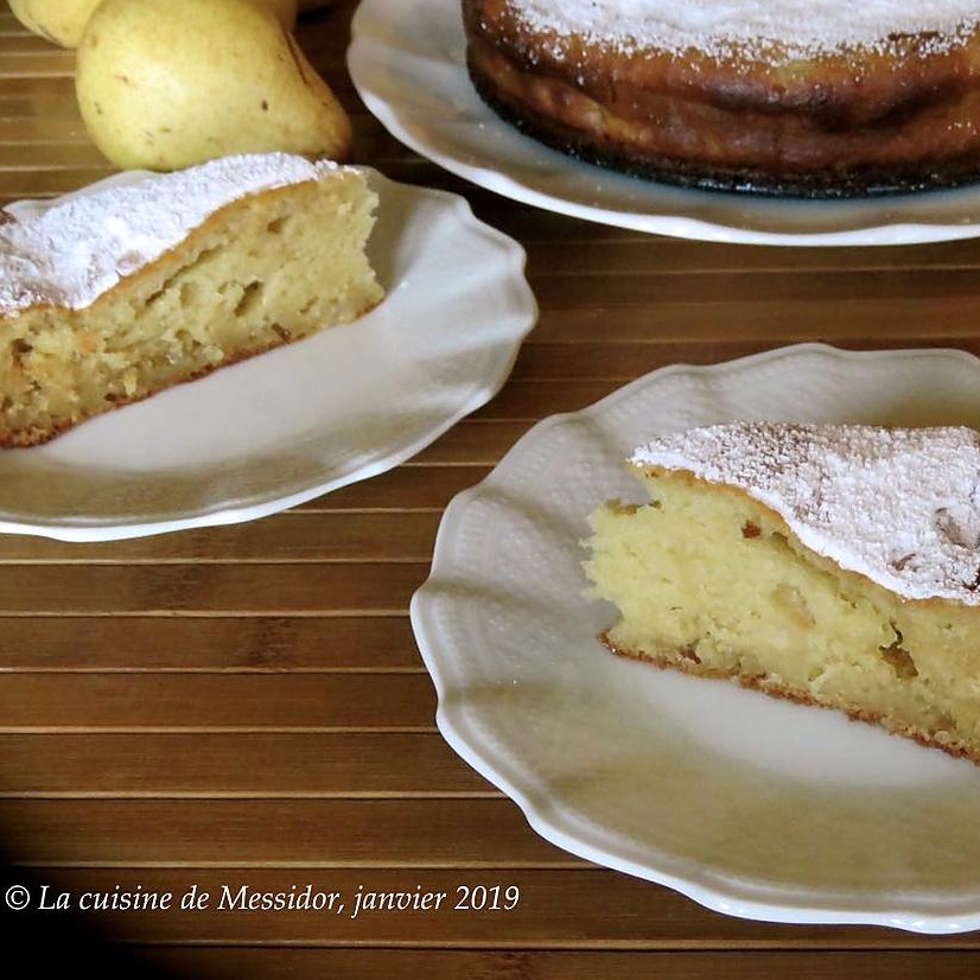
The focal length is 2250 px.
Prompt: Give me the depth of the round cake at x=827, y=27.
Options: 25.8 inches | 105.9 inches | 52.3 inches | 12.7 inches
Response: 25.8 inches

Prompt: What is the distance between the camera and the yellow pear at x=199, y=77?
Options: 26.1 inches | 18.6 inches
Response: 26.1 inches

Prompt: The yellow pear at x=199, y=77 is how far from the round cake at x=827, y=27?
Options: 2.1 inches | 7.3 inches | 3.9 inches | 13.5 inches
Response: 7.3 inches

